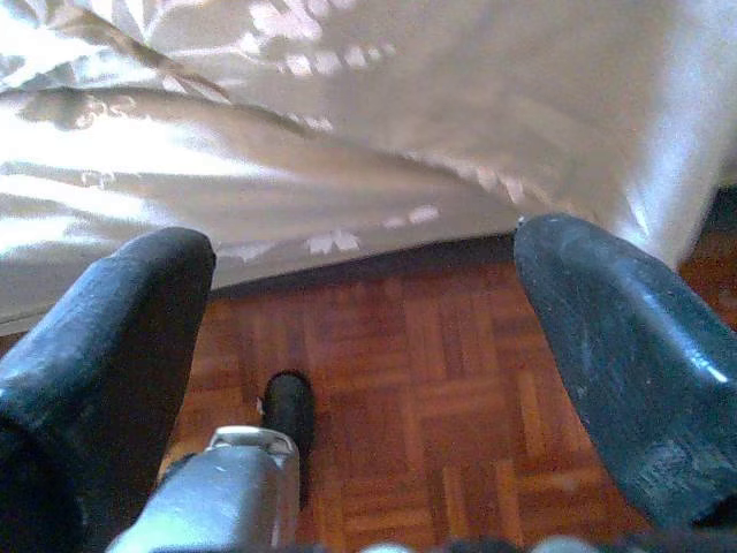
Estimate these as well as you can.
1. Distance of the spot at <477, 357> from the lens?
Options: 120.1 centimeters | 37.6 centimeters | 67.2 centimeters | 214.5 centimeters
67.2 centimeters
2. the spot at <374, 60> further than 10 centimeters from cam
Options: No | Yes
Yes
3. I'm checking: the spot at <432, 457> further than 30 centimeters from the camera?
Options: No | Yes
Yes
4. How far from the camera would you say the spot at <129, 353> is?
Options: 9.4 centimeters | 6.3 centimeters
6.3 centimeters
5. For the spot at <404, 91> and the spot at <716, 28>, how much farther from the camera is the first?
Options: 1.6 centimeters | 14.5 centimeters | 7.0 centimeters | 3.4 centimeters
7.0 centimeters
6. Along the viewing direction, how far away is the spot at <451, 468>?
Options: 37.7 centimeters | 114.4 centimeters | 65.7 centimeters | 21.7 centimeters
65.7 centimeters
